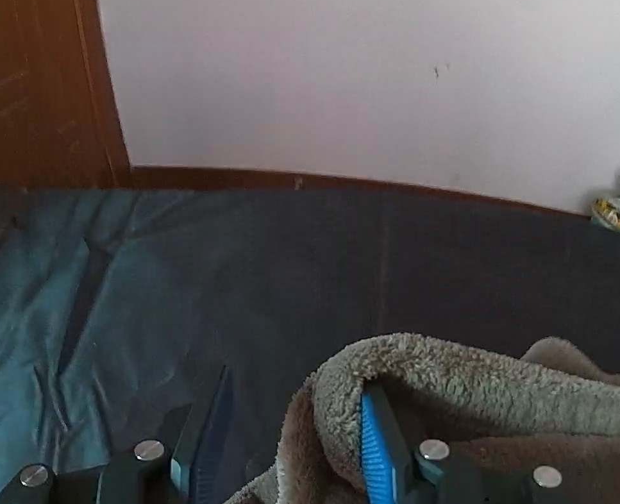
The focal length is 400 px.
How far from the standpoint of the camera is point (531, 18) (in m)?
0.980

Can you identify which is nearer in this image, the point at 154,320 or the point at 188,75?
the point at 154,320

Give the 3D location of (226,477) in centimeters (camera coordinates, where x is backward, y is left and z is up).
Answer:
(-16.1, 3.8, -10.6)

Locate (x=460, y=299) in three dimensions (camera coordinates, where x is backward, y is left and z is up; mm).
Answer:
(-244, -99, -30)

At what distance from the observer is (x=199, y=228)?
291 millimetres

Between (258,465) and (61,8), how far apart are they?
153.4 cm

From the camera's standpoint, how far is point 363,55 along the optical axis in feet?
4.045

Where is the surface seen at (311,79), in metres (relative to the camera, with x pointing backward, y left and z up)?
(-1.331, -0.011, 0.627)

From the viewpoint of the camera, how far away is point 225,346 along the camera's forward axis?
214 millimetres

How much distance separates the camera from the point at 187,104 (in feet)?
4.912

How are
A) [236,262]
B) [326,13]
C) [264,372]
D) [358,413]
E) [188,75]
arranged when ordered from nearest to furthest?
[358,413]
[264,372]
[236,262]
[326,13]
[188,75]

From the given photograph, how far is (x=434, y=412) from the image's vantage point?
0.107 m

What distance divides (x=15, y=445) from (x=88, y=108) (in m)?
1.542

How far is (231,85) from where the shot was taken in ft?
4.629

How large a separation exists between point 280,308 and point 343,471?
0.139 m

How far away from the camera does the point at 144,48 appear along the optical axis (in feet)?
4.439

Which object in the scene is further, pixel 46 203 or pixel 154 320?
pixel 46 203

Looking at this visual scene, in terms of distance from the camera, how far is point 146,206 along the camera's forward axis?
1.043 feet

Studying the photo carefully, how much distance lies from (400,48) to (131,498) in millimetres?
1390

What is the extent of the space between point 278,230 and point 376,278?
8.2 cm

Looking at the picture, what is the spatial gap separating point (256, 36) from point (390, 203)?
1.227 m

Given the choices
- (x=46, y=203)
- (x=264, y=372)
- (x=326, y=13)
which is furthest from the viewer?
(x=326, y=13)
